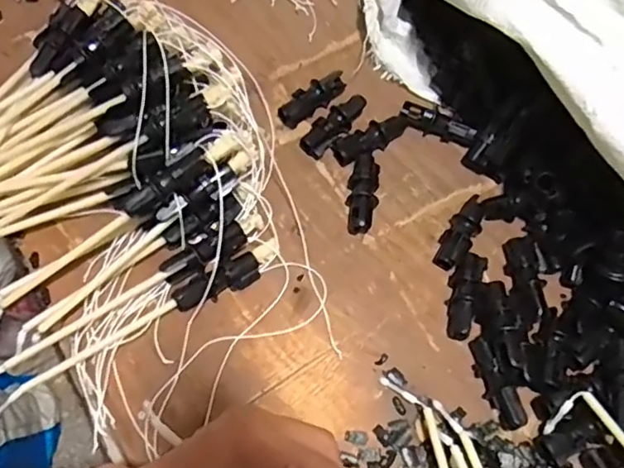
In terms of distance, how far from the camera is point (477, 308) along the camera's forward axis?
45.1 centimetres

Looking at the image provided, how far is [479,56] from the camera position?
50.3 centimetres

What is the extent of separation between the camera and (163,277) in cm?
43.6

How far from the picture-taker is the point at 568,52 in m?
0.372

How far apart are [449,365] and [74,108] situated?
1.126 feet

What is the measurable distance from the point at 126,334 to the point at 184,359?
0.045 m

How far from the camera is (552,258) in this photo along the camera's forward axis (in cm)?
46.6

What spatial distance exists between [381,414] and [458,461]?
62 millimetres

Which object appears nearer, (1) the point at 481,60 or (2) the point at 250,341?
(2) the point at 250,341

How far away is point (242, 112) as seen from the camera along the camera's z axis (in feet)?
1.524

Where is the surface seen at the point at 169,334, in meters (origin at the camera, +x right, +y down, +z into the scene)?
(-0.104, 0.073, 0.430)

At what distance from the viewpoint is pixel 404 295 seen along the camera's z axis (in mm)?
460

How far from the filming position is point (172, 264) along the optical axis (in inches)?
17.20

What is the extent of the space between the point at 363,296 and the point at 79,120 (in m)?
0.254

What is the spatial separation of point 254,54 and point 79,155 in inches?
7.31

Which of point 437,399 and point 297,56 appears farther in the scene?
point 297,56

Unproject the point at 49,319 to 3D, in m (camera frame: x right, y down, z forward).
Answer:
(-0.183, 0.060, 0.411)

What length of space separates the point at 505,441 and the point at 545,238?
0.525ft

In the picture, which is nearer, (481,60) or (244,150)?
(244,150)

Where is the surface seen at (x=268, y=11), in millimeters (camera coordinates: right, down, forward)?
(-41, -210, 556)

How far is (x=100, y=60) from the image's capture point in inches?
17.08
